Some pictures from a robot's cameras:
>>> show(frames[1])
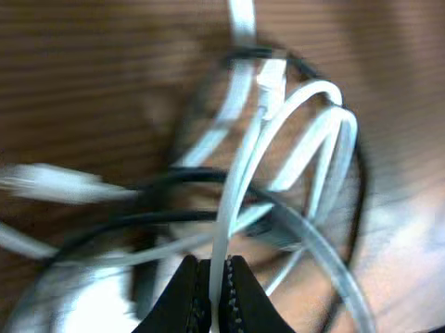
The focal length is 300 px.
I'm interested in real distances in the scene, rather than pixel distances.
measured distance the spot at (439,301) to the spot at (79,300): 28.7 cm
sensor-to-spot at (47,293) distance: 9.1 cm
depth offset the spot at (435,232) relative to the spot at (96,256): 13.2 cm
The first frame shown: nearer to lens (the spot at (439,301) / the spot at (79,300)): The spot at (79,300)
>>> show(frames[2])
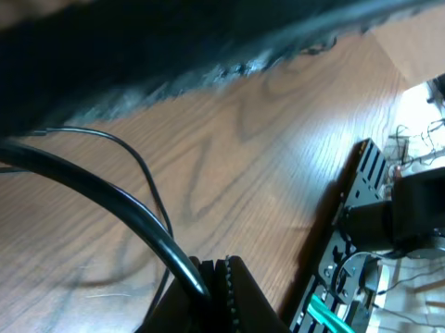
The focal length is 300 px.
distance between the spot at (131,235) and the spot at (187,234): 5.9 cm
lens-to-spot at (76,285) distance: 24.4 cm
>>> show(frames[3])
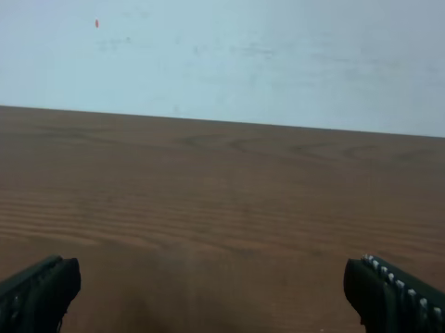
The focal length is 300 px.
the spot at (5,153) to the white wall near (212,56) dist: 37.9 cm
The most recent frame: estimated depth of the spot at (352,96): 59.8 cm
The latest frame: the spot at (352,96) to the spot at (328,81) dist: 6.0 cm
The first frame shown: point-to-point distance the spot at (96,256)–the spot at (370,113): 14.9 cm
